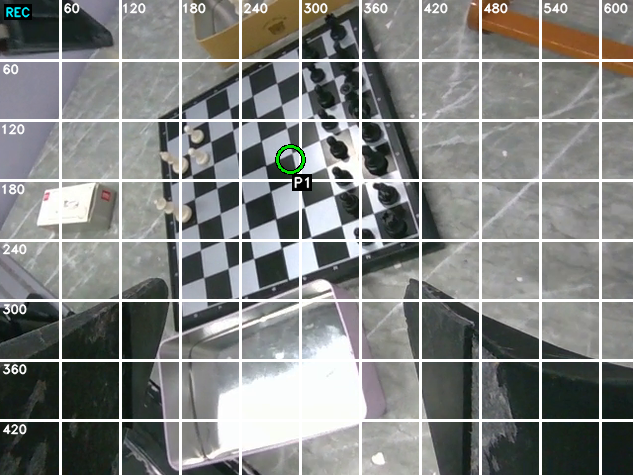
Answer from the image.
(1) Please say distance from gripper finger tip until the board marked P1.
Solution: 0.307 m
